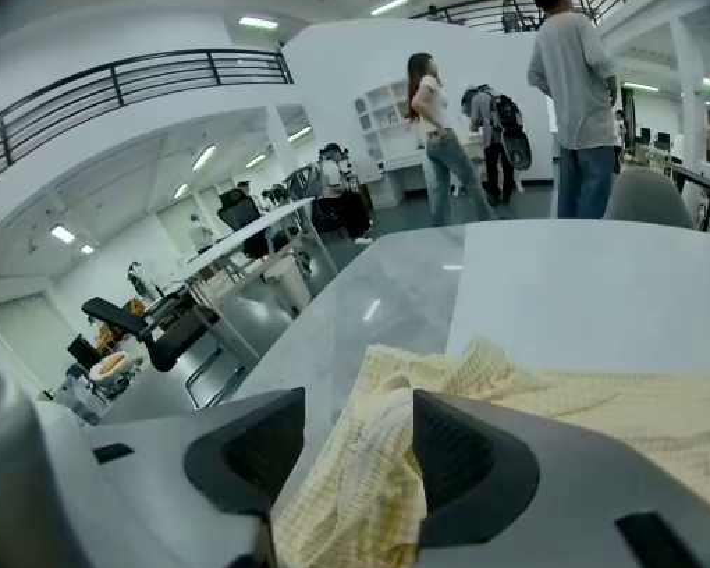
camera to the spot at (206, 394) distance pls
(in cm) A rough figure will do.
125 cm

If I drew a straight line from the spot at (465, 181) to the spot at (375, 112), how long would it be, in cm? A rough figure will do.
248 cm

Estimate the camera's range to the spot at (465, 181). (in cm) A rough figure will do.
148 cm

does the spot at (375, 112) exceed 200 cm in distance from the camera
Yes

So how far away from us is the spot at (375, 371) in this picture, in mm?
176 mm

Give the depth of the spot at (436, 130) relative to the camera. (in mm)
1275 mm

